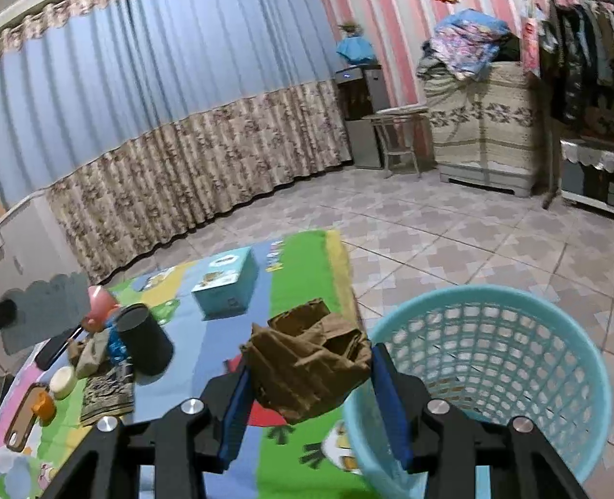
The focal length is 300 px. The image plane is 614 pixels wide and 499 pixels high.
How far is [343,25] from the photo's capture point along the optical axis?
232.9 centimetres

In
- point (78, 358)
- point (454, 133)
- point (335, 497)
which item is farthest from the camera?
point (454, 133)

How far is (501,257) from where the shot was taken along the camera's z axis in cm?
109.4

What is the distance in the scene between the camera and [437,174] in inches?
88.66

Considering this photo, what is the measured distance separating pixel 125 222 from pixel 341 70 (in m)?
2.392

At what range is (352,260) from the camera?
1395 millimetres

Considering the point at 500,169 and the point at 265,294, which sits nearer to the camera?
the point at 265,294

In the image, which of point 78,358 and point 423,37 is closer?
point 78,358

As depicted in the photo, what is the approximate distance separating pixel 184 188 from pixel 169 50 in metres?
1.251

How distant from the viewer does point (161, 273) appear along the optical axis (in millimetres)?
590

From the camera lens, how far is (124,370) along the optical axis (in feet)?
1.030

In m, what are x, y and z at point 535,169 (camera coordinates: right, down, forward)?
(1.450, -0.550, 1.445)

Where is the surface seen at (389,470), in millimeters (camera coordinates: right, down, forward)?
(58, 154, 161)

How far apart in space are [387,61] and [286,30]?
102.2 centimetres

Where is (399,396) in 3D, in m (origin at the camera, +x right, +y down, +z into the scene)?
(0.028, 0.045, 0.080)

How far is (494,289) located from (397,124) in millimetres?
2462

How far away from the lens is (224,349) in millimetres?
336

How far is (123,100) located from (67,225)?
3.539ft

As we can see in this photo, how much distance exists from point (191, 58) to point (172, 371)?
8.566 ft

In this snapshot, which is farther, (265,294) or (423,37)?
(423,37)

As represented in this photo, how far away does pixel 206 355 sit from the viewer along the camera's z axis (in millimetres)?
334

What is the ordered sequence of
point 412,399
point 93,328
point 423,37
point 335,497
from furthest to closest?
point 423,37 > point 93,328 > point 335,497 > point 412,399

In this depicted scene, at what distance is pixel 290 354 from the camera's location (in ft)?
0.331
